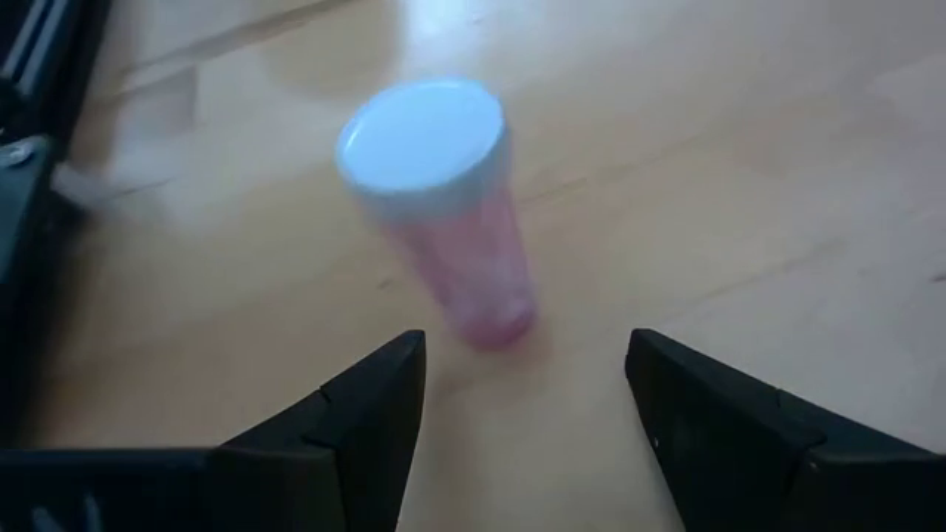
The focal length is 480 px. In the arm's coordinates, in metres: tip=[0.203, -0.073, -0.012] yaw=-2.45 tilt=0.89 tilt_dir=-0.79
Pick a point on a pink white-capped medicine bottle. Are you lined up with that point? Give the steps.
Pink white-capped medicine bottle: pixel (442, 200)
Spot straight below the gripper: (522, 365)
Error right in the picture ≈ -0.009 m
Error up in the picture ≈ 0.003 m
Picture right, in the arm's axes = (cos(yaw), sin(yaw)) = (cos(-2.45), sin(-2.45)) = (-0.770, -0.638)
Picture up, in the arm's axes = (-sin(yaw), cos(yaw)) = (0.638, -0.770)
Move = error right × picture right + error up × picture up = -0.009 × (-0.770, -0.638) + 0.003 × (0.638, -0.770) = (0.009, 0.003) m
New position = tip + move = (0.203, -0.073) + (0.009, 0.003) = (0.212, -0.070) m
Length of the move = √(0.009² + 0.003²) = 0.009 m
Lined up (within 0.02 m)? 0.009 < 0.02, so yes
